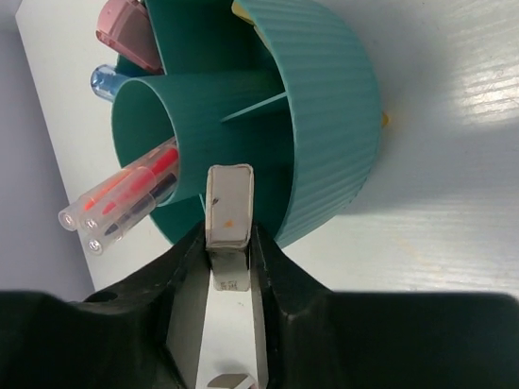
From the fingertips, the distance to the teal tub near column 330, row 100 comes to 6.9 cm.
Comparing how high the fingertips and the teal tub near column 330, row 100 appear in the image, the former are lower.
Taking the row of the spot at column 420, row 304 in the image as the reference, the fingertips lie above it.
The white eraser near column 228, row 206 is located 1.9 cm from the end effector's fingertips.
